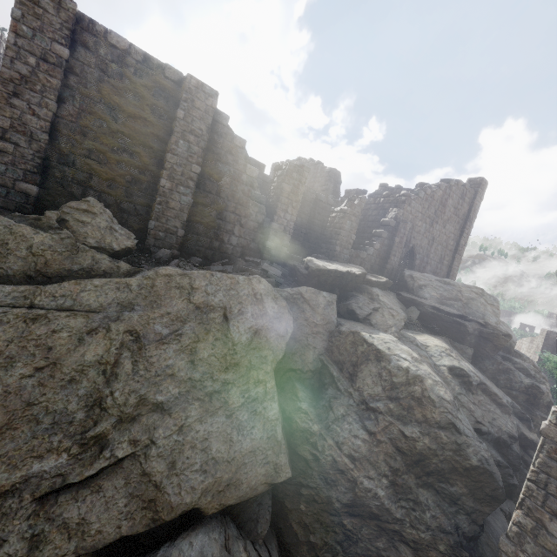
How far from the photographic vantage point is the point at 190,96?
34.8 feet

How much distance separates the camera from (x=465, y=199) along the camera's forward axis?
950 inches

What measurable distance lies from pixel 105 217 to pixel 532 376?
2158 cm

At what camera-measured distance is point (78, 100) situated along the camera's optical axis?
9.20 metres

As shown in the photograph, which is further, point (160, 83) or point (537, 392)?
point (537, 392)

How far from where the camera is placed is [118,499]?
19.5ft

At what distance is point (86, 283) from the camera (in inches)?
279

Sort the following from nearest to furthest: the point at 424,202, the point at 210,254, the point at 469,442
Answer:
the point at 469,442 → the point at 210,254 → the point at 424,202

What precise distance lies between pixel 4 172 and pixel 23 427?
24.5ft

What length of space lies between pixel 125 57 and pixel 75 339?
31.5ft

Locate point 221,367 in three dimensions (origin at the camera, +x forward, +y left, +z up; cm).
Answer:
(770, 158, -247)

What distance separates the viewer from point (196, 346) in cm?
753

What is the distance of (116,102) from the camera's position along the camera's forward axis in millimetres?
9695

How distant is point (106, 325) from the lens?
6.91 meters

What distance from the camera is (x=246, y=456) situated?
23.5ft

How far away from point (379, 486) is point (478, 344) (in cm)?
1168

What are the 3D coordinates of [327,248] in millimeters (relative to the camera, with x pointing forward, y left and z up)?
(17031, -3007, 1836)

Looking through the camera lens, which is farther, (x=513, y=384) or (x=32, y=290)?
(x=513, y=384)

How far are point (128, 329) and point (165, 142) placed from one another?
7.56 meters

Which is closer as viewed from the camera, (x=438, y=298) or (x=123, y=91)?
(x=123, y=91)

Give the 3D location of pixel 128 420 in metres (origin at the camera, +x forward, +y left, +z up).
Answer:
(6.46, 3.48, -3.30)

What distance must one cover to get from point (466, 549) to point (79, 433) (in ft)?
32.1

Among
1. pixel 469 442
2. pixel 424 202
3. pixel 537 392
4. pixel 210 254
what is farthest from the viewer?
pixel 424 202
